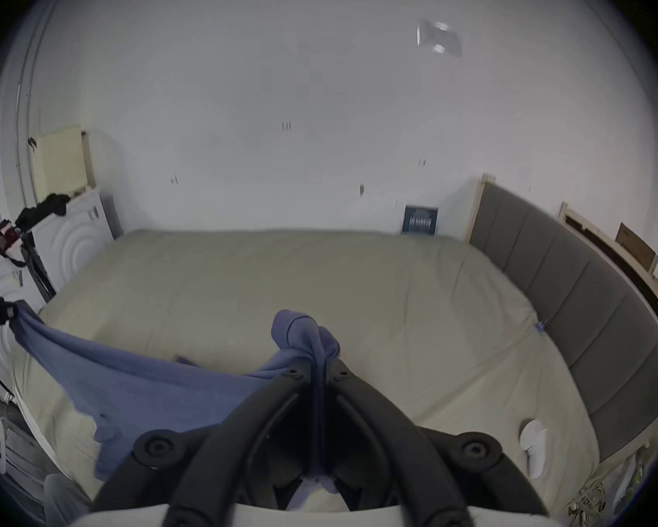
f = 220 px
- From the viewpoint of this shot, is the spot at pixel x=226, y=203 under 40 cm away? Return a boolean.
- false
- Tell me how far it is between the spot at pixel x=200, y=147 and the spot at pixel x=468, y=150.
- As the crow flies, the spot at pixel x=200, y=147 to the spot at pixel x=468, y=150 is 1.278 m.
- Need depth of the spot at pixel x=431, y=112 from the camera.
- Seen from the camera, the spot at pixel x=431, y=112 lies at a depth of 0.747 m.
